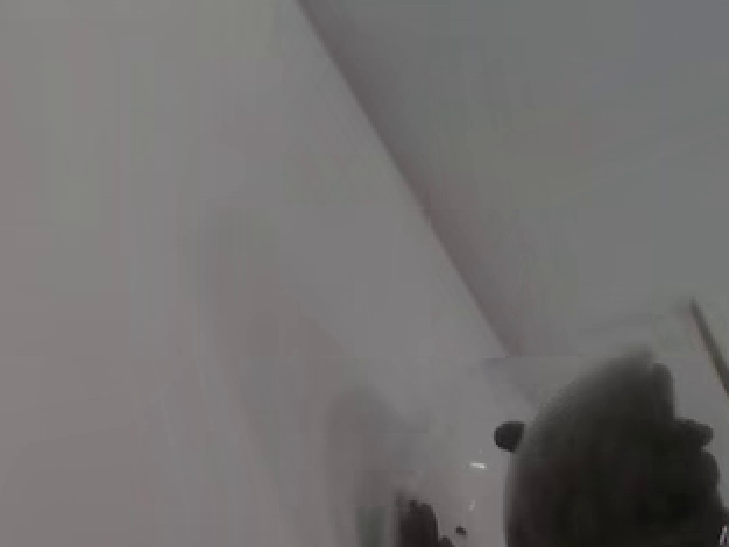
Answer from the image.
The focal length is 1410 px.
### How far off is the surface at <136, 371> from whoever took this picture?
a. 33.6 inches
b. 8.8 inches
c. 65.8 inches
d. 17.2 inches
b

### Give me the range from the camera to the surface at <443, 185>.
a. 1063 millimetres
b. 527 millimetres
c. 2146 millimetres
b

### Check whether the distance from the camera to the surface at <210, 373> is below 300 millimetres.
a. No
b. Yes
b

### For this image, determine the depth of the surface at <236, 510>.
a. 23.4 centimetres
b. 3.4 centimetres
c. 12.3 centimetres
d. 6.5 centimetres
a

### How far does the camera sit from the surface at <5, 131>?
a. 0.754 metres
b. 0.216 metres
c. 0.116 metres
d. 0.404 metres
b

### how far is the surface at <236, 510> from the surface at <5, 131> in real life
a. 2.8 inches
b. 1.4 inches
a

